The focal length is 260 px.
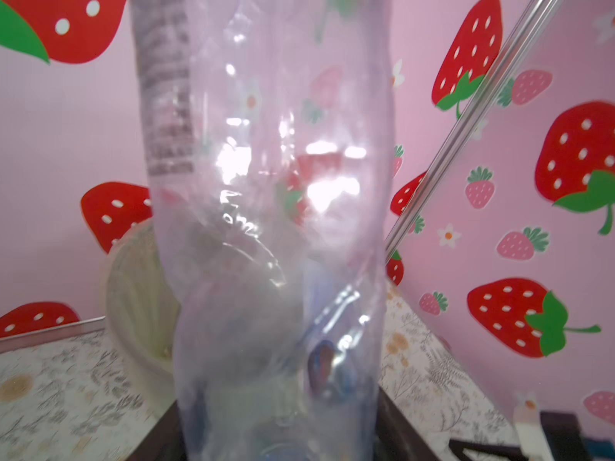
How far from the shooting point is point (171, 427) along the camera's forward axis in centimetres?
6.5

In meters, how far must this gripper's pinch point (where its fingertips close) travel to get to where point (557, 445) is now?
0.297

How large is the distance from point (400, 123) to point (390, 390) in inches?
21.46

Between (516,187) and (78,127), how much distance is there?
2.667 feet

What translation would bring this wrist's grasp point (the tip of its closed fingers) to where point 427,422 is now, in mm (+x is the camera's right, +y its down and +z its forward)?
(255, 316, 450)

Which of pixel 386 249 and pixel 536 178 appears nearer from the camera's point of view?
pixel 536 178

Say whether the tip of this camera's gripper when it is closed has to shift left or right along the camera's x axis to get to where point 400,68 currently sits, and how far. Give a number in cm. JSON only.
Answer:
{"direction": "right", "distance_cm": 17.7}

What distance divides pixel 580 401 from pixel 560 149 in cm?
47.2

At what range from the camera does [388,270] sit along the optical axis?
933mm

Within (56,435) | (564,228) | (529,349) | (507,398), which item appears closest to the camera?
(56,435)

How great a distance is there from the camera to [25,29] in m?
0.248

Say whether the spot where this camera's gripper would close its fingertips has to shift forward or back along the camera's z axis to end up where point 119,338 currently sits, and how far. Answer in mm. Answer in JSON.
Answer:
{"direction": "forward", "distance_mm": 120}

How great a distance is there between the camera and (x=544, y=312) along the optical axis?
593 mm

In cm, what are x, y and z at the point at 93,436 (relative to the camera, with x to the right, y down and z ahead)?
(-32.4, 29.2, 34.9)

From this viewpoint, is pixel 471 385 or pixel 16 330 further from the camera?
pixel 471 385

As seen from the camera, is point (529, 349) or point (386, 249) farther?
point (386, 249)

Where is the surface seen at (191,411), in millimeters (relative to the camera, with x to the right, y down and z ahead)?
(-34, 49, 70)

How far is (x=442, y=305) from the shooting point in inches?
30.60

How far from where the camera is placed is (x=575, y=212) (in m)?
0.547

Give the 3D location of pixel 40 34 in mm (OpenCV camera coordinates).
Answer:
(-280, -192, 255)

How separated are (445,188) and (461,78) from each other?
0.252 meters

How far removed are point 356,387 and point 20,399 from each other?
1.826 ft

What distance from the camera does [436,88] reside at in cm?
58.2

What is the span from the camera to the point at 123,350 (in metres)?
0.208

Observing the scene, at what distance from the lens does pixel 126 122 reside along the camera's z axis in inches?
13.24

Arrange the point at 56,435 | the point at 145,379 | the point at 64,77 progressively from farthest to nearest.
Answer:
the point at 56,435
the point at 64,77
the point at 145,379

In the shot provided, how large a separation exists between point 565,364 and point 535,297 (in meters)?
0.132
